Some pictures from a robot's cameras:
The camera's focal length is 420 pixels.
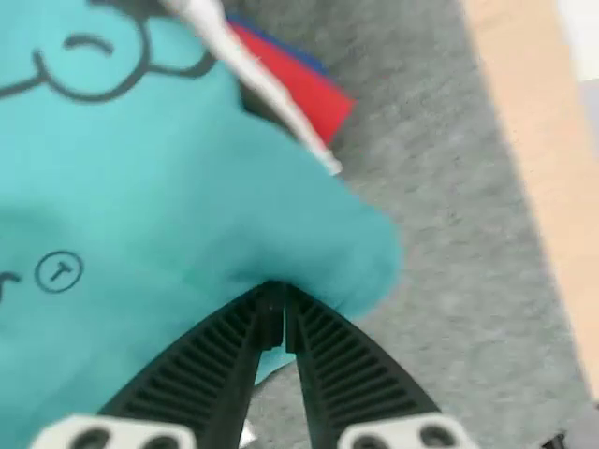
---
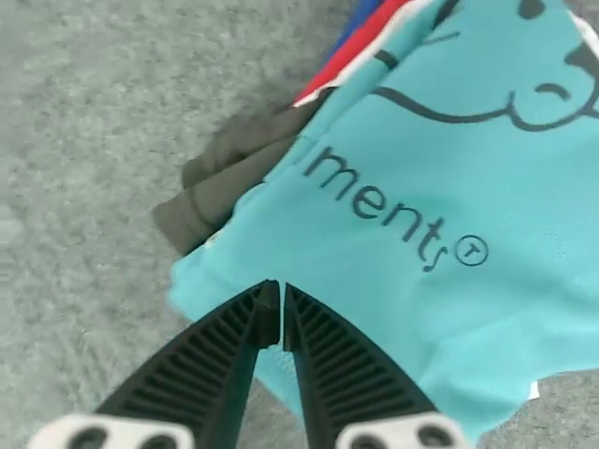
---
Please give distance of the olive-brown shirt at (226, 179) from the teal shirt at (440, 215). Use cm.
8.2

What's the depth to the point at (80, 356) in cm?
23.8

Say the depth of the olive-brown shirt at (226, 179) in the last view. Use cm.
16.3

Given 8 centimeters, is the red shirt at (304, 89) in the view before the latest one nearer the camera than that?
no

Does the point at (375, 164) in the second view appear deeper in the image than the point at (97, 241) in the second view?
no

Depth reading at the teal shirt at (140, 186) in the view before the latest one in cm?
12.6

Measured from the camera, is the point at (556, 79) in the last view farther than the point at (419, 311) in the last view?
no

